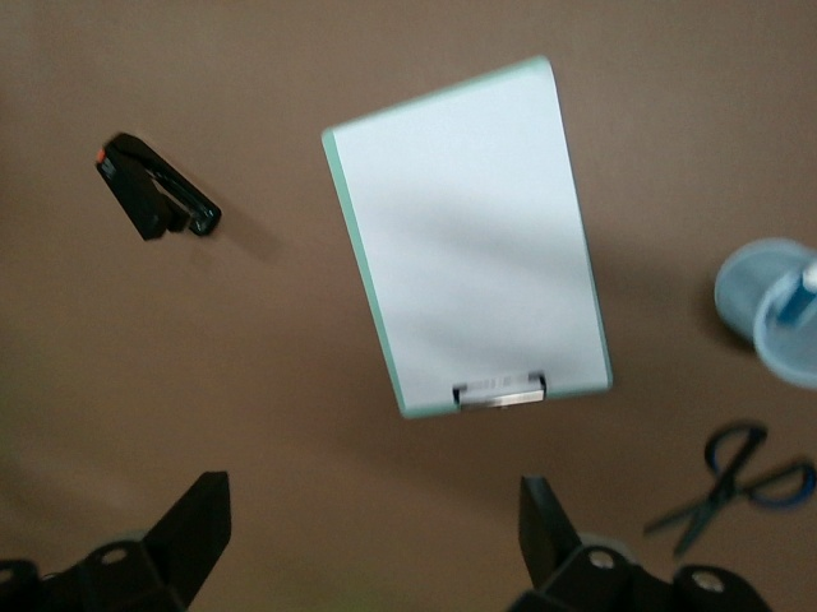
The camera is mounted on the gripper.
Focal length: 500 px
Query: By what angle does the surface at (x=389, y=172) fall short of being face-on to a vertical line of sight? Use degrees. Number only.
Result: 0
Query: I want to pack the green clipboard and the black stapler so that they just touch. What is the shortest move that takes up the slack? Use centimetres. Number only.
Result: 13.4
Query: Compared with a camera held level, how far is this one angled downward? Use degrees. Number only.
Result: 69
